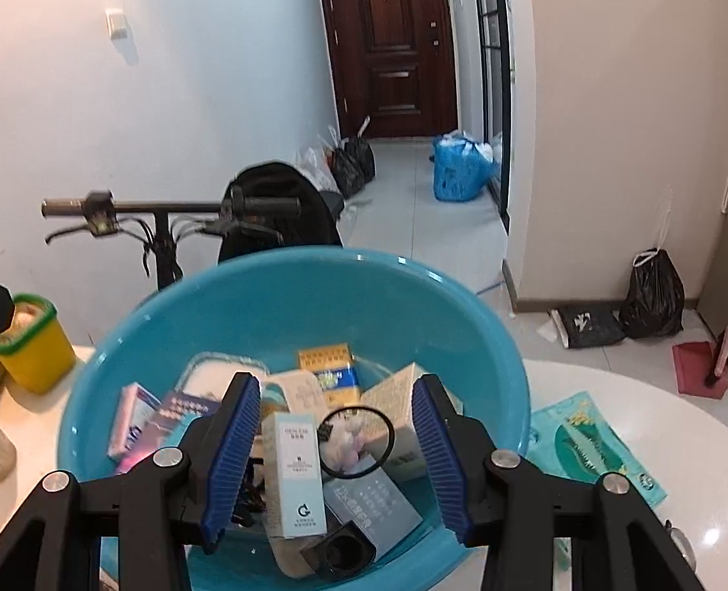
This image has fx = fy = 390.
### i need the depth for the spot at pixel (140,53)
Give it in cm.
96.5 centimeters

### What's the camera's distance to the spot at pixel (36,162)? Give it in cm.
67.0 centimeters

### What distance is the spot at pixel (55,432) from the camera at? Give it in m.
0.322 meters

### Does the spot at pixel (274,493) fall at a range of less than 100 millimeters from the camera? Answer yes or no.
no

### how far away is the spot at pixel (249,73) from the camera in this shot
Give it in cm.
176.3 centimeters

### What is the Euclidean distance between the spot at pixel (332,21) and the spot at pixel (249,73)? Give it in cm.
200.2 centimeters

